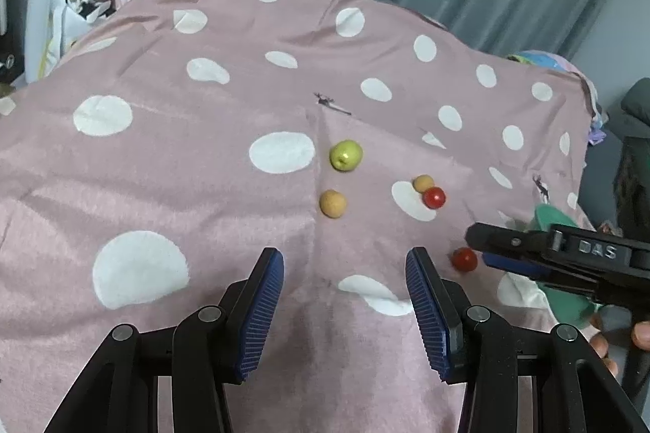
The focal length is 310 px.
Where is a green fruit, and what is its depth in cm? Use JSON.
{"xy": [346, 155], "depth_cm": 35.8}
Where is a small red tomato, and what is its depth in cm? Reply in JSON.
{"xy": [433, 196], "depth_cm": 39.4}
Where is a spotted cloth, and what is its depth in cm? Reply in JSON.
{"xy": [133, 182], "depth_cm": 20.9}
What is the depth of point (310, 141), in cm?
33.0
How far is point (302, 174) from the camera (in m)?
0.291
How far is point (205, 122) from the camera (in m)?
0.313
